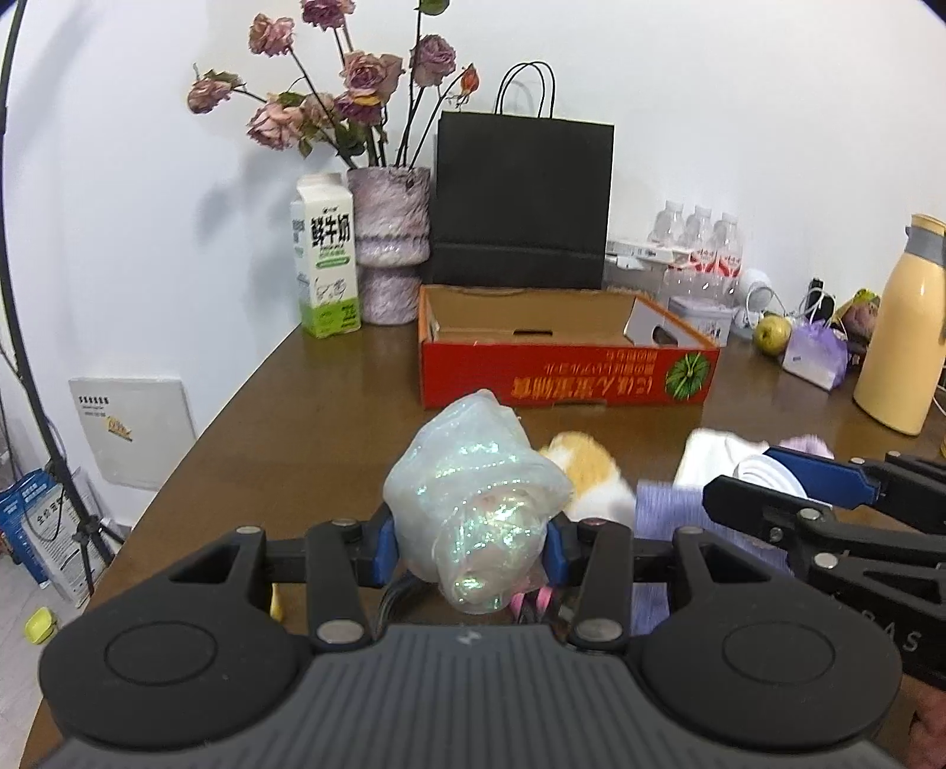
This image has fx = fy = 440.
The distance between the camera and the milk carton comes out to 54.4 cm.
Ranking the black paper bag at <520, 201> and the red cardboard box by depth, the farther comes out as the black paper bag.
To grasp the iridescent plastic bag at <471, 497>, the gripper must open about 4.7 cm.
